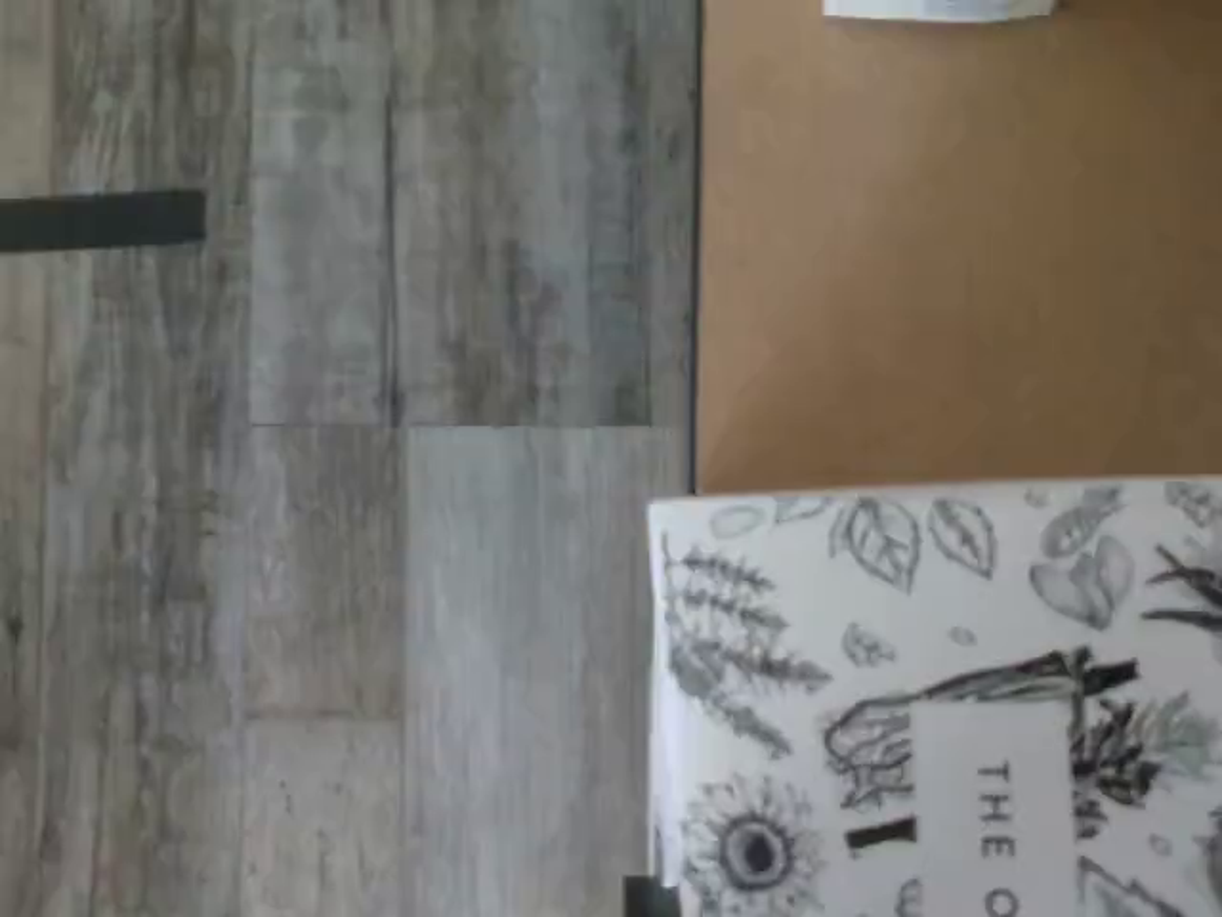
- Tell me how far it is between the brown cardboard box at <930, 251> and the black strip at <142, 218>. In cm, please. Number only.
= 26.2
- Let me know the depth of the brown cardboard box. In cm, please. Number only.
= 29.9
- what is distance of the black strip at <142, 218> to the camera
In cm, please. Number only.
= 39.2
